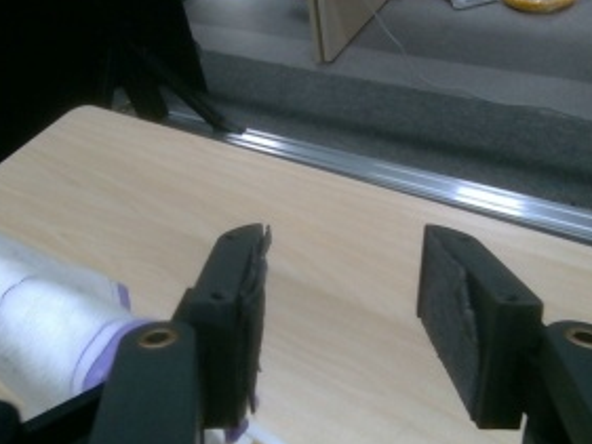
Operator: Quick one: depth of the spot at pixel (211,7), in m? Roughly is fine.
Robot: 2.20 m
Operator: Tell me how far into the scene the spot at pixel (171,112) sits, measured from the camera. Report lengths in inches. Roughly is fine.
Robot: 64 in
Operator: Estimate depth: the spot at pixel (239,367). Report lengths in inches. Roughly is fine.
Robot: 3 in
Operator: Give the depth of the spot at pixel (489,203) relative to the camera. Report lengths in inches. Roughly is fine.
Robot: 46 in
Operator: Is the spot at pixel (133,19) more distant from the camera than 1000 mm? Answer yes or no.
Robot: Yes
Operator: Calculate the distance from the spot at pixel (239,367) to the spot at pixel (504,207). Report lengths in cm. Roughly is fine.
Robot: 120 cm
